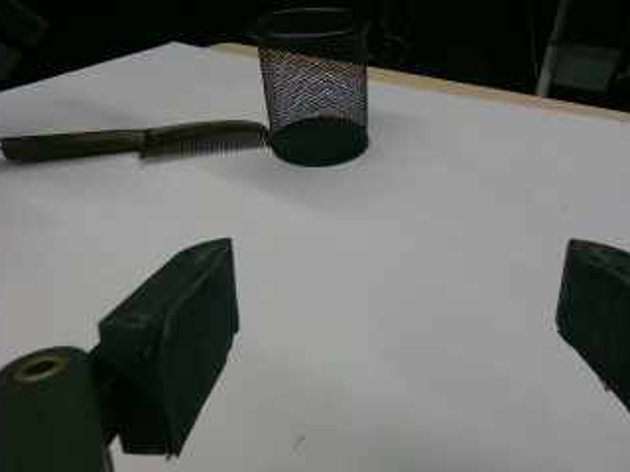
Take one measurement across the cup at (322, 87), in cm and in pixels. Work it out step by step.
True size ≈ 7.6 cm
Edge pixels: (264, 87), (367, 87)
Size in pixels = 367 - 264 = 103 px
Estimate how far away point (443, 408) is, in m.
0.180
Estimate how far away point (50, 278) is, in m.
0.244
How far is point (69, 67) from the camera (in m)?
1.205
